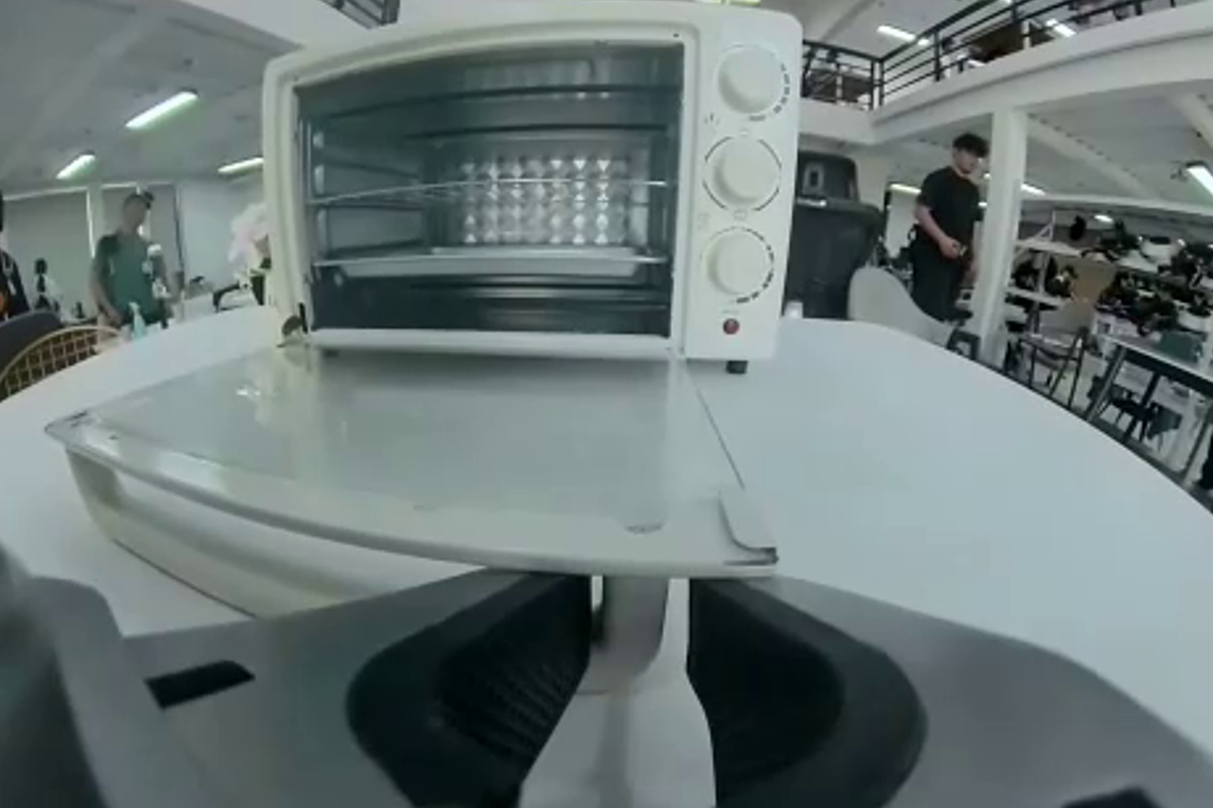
A grasp on the dial seen at (743, 264) requires a jaw opening of about 0.047 metres.
The depth at the dial seen at (743, 264) is 0.269 metres.
